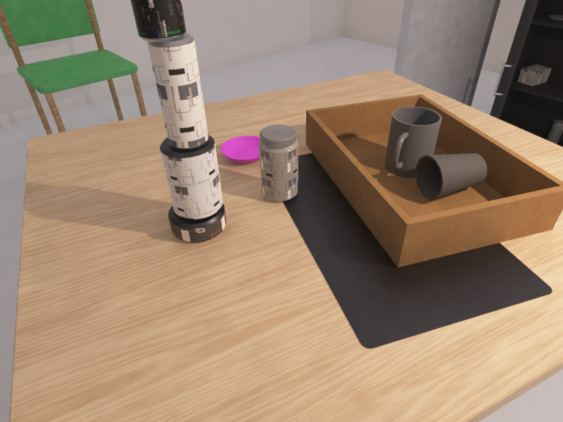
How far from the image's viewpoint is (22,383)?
0.416 meters

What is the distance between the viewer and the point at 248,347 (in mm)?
445

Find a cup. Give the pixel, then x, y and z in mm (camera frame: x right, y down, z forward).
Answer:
[452, 173], at (265, -59, 614)

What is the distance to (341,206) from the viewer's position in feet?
2.142

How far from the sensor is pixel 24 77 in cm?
176.6

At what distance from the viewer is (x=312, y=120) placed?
0.764 m

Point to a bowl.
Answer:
(242, 149)

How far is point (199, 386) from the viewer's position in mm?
409

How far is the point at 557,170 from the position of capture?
72.9 centimetres

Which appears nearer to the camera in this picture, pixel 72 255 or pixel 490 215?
pixel 490 215

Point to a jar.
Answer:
[279,162]

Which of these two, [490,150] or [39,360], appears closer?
[39,360]

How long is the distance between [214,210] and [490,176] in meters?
0.473

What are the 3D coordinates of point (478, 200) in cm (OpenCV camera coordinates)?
(32.6, -1.8, 65.4)

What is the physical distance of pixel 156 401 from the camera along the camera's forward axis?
39.7cm

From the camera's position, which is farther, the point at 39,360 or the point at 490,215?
the point at 490,215

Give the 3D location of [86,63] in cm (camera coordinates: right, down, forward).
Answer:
(-92.8, -70.1, 187.7)

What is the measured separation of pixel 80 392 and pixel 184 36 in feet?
1.320

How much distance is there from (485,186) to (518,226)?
0.140m

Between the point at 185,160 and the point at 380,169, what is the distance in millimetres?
382

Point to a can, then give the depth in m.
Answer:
(179, 91), 0.467 m
